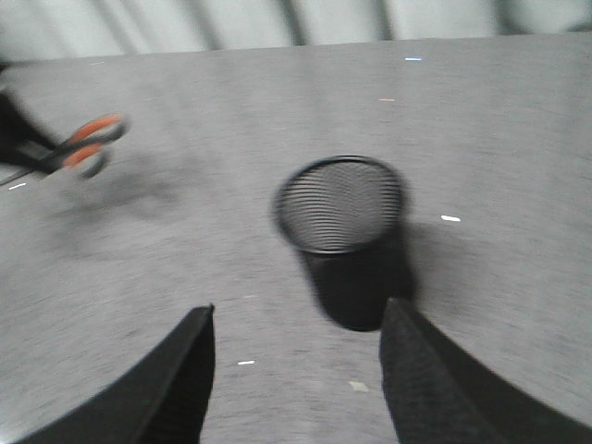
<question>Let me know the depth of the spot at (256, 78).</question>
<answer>around 652 mm</answer>
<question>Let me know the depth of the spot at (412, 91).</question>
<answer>around 527 mm</answer>
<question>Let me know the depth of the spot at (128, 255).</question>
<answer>around 455 mm</answer>
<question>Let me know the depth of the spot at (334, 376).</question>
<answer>around 311 mm</answer>
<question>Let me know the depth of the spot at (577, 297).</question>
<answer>around 306 mm</answer>
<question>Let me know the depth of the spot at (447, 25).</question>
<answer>around 581 mm</answer>
